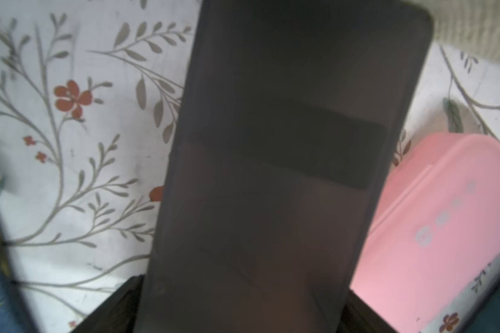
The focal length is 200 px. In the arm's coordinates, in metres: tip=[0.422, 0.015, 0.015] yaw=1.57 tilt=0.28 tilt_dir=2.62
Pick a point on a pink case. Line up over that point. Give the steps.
Pink case: pixel (449, 215)
Spot straight below the gripper: (236, 278)
Offset right in the image ≈ 0.107 m
Offset up in the image ≈ 0.027 m
Image right, in the arm's axes = (cos(yaw), sin(yaw)) = (cos(1.57), sin(1.57)) = (0.001, 1.000)
Image up, in the arm's axes = (-sin(yaw), cos(yaw)) = (-1.000, 0.001)
Move = offset right × image right + offset up × image up = 0.107 × (0.001, 1.000) + 0.027 × (-1.000, 0.001) = (-0.027, 0.107) m
New position = tip + move = (0.422, 0.015) + (-0.027, 0.107) = (0.395, 0.122) m
Length of the move = √((-0.027)² + 0.107²) = 0.110 m
Lined up already (within 0.02 m)? 0.110 ≥ 0.02, so no
